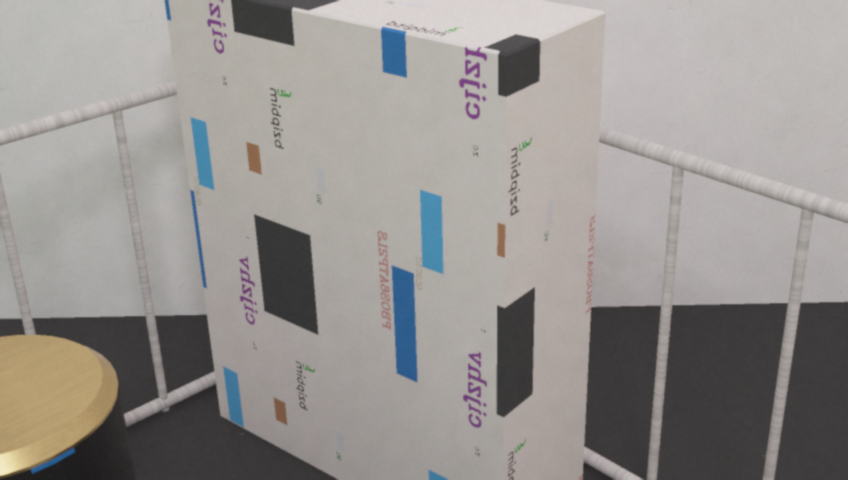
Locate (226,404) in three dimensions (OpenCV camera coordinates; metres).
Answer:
(-0.089, 0.074, 0.497)

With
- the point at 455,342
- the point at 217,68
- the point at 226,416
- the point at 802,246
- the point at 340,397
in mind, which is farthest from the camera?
the point at 226,416

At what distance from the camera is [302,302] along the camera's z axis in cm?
43.1

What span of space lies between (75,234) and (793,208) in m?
0.366

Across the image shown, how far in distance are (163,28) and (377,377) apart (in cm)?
20.8

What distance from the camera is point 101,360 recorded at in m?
0.349

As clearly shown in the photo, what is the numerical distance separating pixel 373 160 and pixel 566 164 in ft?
0.214

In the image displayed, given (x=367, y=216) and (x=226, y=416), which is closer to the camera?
(x=367, y=216)

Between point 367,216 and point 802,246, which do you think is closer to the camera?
point 802,246

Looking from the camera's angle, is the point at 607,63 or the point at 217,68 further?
the point at 607,63

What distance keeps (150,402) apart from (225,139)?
14.7 centimetres

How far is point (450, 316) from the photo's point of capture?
1.246ft

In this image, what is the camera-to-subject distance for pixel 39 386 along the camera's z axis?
335 mm

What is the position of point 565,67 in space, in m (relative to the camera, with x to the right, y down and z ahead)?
(0.045, -0.055, 0.350)

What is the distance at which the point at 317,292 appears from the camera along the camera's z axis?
42.3cm

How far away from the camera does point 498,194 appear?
34.5 cm

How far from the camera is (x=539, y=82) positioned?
340mm

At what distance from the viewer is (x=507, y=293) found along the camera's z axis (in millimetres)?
360

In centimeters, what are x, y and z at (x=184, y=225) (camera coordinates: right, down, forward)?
(-12.2, -0.7, 56.2)

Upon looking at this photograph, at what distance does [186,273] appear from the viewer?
575mm

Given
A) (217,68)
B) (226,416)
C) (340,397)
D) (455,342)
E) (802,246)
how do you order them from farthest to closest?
(226,416) > (340,397) > (217,68) > (455,342) > (802,246)

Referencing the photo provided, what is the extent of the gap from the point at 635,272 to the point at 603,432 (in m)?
0.115

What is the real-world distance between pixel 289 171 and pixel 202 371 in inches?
6.68
